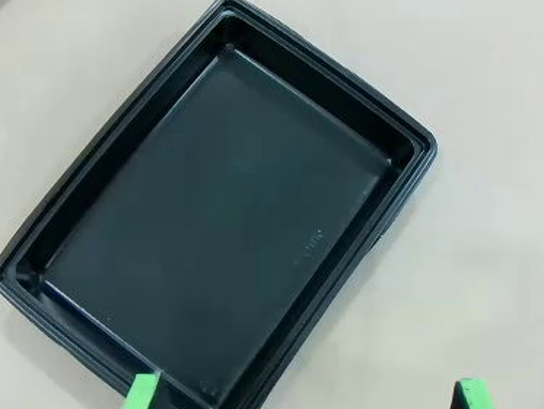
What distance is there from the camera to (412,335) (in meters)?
0.263

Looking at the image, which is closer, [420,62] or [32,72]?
[32,72]

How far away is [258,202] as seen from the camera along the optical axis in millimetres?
270

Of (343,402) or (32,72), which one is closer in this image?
(343,402)

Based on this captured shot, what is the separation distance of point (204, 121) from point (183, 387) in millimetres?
138

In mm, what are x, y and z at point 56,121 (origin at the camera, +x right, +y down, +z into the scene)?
(-120, -47, 270)

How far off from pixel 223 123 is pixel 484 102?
0.159 m

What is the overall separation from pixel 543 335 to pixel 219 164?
0.688 feet

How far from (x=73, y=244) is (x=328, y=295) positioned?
0.431 feet

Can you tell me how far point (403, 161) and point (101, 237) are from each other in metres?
0.162

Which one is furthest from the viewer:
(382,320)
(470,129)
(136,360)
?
(470,129)

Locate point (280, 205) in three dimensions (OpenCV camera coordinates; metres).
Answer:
(0.004, 0.000, 0.271)

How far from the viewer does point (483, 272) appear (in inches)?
10.80

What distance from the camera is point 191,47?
0.257 metres

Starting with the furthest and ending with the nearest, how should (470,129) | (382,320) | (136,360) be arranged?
(470,129)
(382,320)
(136,360)

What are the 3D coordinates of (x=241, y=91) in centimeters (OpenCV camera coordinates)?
(-1.7, -6.2, 28.2)

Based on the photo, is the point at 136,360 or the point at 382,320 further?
the point at 382,320

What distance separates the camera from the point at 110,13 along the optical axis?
288mm

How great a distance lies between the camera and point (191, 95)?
0.278 m

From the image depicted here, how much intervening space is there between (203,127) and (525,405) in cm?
24.0

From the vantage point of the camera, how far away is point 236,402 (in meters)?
0.230

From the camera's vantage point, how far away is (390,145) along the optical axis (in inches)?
10.72

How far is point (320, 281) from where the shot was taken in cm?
24.7
